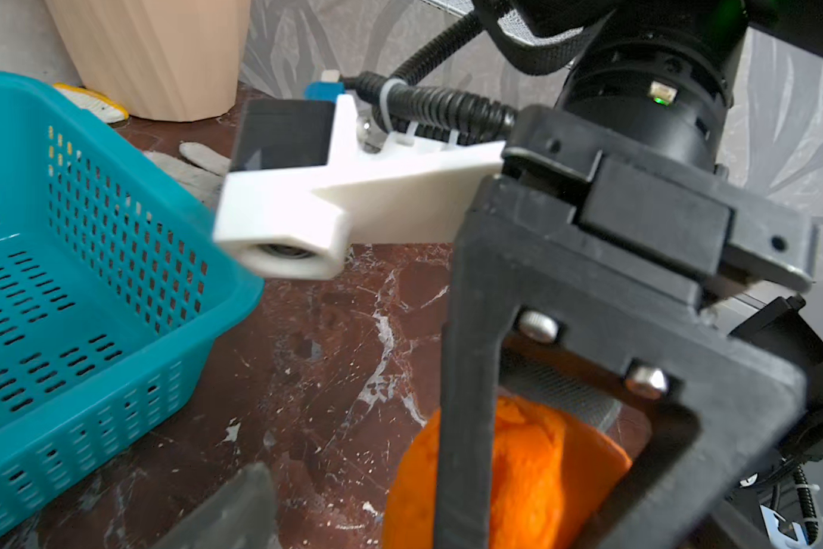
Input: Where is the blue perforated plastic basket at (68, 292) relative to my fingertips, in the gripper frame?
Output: 10.9 inches left, 2.4 inches down, 7.0 inches forward
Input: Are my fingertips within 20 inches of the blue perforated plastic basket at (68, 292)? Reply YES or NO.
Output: YES
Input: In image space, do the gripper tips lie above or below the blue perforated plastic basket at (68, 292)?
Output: below
